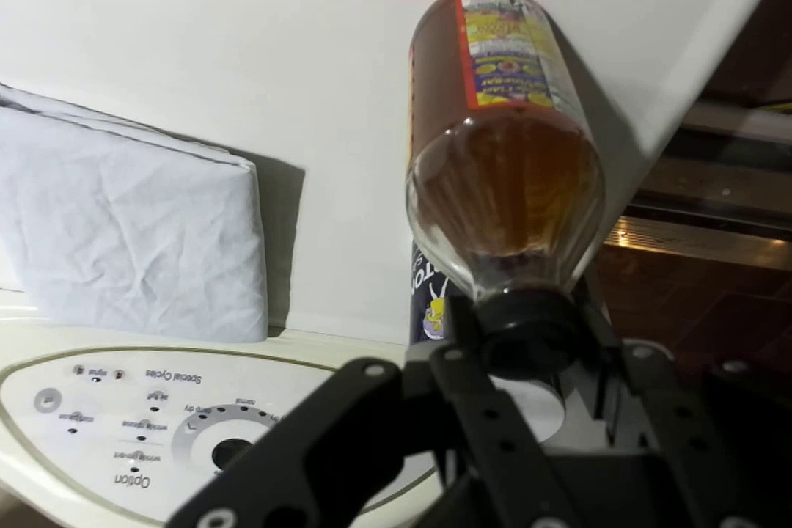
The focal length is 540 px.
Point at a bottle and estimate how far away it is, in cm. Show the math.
Position in the image: (505, 189)
Opposite edges: (408, 174), (601, 174)
Span in the image = 601 - 408 = 193 px
Real span ≈ 6.4 cm
Depth = focal length * real span / span in the image = 540 * 6.4 / 193 = 17.9 cm
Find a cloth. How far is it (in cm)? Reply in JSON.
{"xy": [124, 204], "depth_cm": 31.9}
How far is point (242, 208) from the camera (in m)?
0.316
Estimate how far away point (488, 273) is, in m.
0.162
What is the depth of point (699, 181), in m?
1.337
